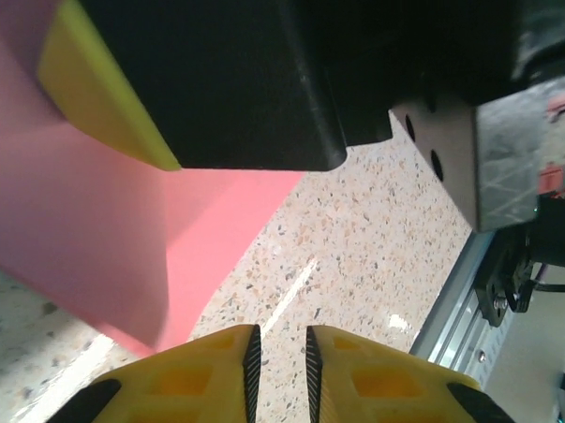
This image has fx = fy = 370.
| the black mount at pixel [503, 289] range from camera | 32.7 centimeters. |
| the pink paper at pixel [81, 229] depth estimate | 9.9 centimeters. |
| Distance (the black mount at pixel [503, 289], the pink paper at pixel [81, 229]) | 34.7 centimeters. |
